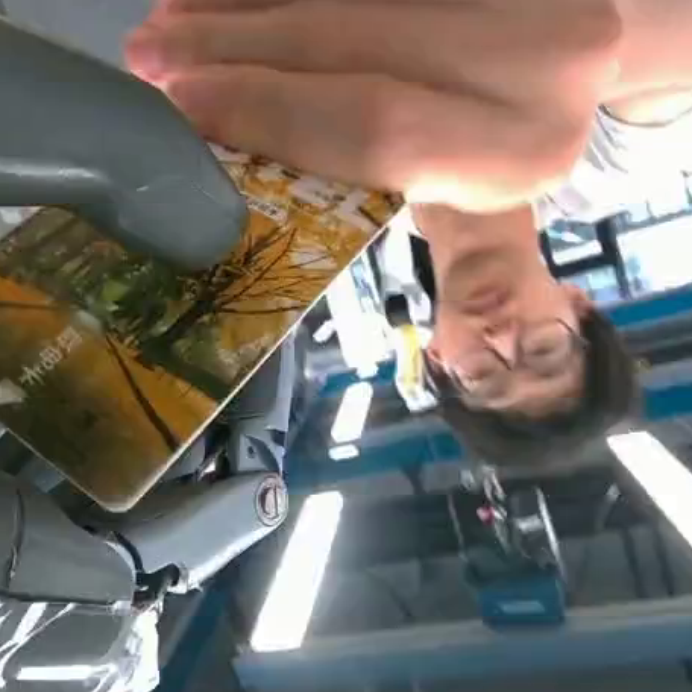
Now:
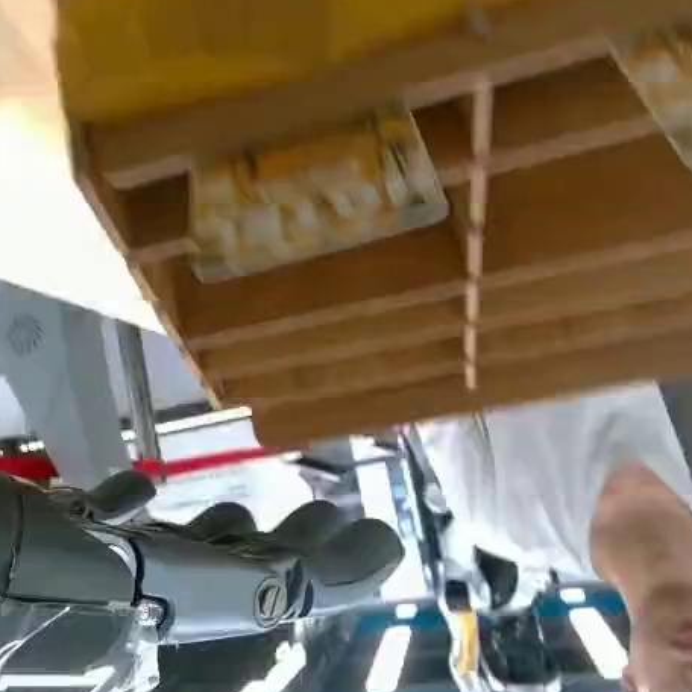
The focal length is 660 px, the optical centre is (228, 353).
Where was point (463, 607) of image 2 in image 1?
[405, 321]
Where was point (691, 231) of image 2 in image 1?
out of view
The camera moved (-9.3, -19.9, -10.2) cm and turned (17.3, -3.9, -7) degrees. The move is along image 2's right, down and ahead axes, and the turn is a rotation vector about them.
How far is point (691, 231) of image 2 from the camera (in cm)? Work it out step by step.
Match in image 1: out of view, so can't triangulate
Estimated depth ≈ 19.6 cm
